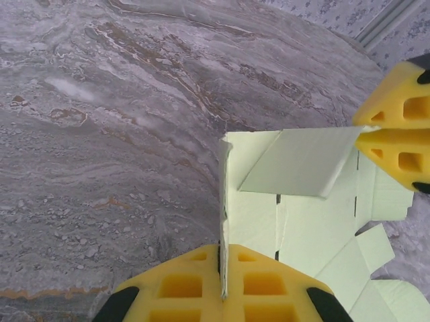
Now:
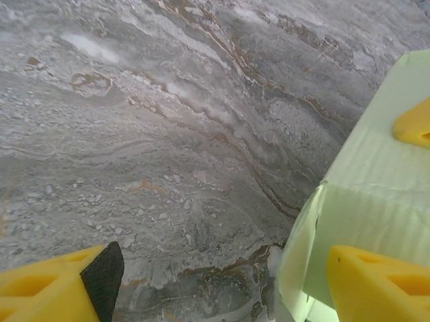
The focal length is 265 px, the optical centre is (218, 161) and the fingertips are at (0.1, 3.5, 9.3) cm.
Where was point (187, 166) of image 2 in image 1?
[152, 186]
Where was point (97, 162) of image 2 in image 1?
[67, 181]
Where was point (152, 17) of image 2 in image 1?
[126, 66]
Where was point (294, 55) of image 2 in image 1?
[255, 96]
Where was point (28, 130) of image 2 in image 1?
[7, 153]
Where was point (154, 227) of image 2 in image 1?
[118, 239]
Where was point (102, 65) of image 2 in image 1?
[79, 102]
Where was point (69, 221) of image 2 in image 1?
[37, 232]
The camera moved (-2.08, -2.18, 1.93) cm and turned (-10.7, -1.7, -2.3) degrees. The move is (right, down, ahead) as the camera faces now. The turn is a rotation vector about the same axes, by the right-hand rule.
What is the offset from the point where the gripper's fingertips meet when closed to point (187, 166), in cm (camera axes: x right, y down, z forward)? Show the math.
Same point in image 1: (152, 186)
Lens distortion: small
Without the rotation = (152, 186) rotated by (10.7, 1.7, 2.3) degrees = (160, 134)
Disparity in y = 134 − 166 = -32 px
Pixels from centre = 134 − 161 = -27 px
Depth = (focal length × move down − pixels from centre × move ahead) ÷ disparity = (265 × (-2.18) − (-27) × 1.93) ÷ (-32) = (-577.7 − (-52.11)) ÷ (-32) = -525.59 ÷ (-32) = 16.4 cm
Right of the camera = (x − centre x) × depth ÷ focal length = (187 − 218) × 16.4 ÷ 265 = -1.9 cm
Down from the camera = (y − centre y) × depth ÷ focal length = (166 − 161) × 16.4 ÷ 265 = 0.3 cm
Offset = (right, down, depth) − fingertips = (-1.9, 0.3, 16.4) − (0.1, 3.5, 9.3) = (-2.0, -3.2, 7.1) cm
Between the fingers? no
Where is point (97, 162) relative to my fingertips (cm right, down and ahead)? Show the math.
Same point in image 1: (67, 181)
Lens distortion: small
Without the rotation = (67, 181) rotated by (10.7, 1.7, 2.3) degrees = (77, 126)
Disparity in y = 126 − 162 = -36 px
Pixels from centre = 126 − 161 = -35 px
Depth = (focal length × move down − pixels from centre × move ahead) ÷ disparity = (265 × (-2.18) − (-35) × 1.93) ÷ (-36) = (-577.7 − (-67.55)) ÷ (-36) = -510.15 ÷ (-36) = 14.2 cm
Right of the camera = (x − centre x) × depth ÷ focal length = (97 − 218) × 14.2 ÷ 265 = -6.5 cm
Down from the camera = (y − centre y) × depth ÷ focal length = (162 − 161) × 14.2 ÷ 265 = 0.1 cm
Offset = (right, down, depth) − fingertips = (-6.5, 0.1, 14.2) − (0.1, 3.5, 9.3) = (-6.6, -3.4, 4.9) cm
Between the fingers? no
